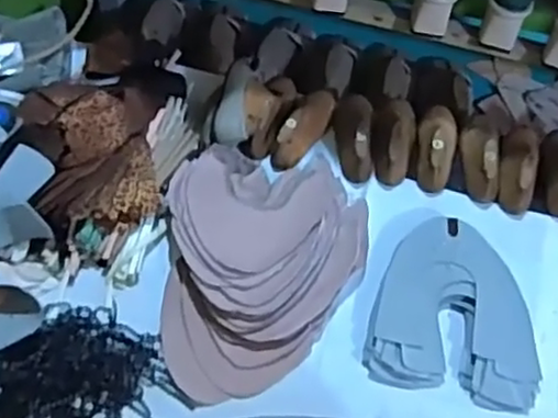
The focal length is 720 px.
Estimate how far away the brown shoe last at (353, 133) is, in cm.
95.2
